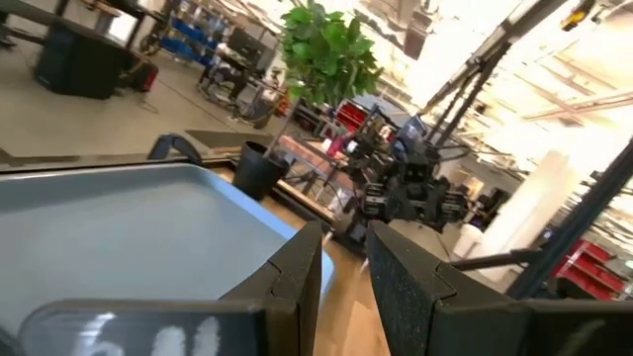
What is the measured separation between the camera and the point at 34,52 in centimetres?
315.8

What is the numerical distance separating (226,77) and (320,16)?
535.6cm

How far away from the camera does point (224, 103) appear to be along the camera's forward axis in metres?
5.603

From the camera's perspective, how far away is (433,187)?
587 mm

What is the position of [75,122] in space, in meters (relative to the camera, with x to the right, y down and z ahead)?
(-1.928, -0.465, 2.512)

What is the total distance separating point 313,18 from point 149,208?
416mm

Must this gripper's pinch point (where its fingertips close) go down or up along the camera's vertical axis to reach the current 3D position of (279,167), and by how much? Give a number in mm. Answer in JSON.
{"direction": "up", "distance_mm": 47}

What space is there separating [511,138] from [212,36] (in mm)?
4686

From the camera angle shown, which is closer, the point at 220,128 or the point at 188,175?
the point at 188,175

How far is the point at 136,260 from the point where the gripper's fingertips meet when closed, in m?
0.333

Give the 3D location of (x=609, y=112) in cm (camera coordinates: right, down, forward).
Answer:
(325.2, -76.5, 354.0)

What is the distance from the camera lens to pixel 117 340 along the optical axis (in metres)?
0.037

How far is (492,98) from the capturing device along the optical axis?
4.420 m

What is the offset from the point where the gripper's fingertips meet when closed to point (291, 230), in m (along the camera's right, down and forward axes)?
(-0.064, 0.079, 0.514)

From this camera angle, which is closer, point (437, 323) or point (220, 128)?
point (437, 323)

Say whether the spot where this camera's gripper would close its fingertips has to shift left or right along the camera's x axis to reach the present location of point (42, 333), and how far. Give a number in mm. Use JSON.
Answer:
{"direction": "left", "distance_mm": 42}

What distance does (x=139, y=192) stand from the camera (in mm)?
482

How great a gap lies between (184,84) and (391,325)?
6116 mm

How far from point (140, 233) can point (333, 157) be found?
165.6 centimetres

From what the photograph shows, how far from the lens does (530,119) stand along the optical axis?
14.074ft

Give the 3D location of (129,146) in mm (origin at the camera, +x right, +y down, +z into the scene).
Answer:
(-1574, -281, 2639)

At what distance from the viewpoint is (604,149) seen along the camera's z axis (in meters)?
3.349

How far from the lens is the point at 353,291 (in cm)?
58.5

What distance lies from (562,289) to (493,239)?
3.347m

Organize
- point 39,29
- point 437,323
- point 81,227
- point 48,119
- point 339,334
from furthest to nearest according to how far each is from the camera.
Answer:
point 39,29 → point 48,119 → point 339,334 → point 81,227 → point 437,323

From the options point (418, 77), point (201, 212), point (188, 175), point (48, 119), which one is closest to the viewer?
point (201, 212)

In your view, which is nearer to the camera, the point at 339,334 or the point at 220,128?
the point at 339,334
